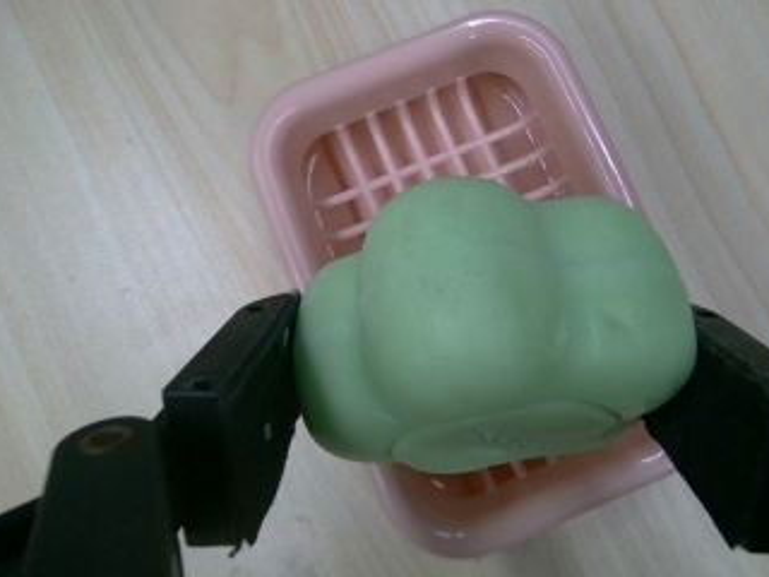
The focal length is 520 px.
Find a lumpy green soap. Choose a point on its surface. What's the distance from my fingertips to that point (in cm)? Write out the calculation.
Where the fingertips would meet: at (461, 318), depth ≈ 11.2 cm
Lumpy green soap: at (496, 340), depth ≈ 6.5 cm
Ahead = object depth − fingertip depth = 6.5 − 11.2 = -4.7 cm
Right of the fingertips ≈ 0.1 cm
Down from the fingertips ≈ 0.0 cm
Straight-line distance = √(ahead² + right² + down²) = √((-4.7)² + 0.1² + 0.0²) = 4.7 cm
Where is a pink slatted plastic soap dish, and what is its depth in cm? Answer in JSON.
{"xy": [465, 102], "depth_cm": 15.1}
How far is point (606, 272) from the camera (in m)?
0.073
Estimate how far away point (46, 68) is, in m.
0.163
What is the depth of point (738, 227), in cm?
16.1
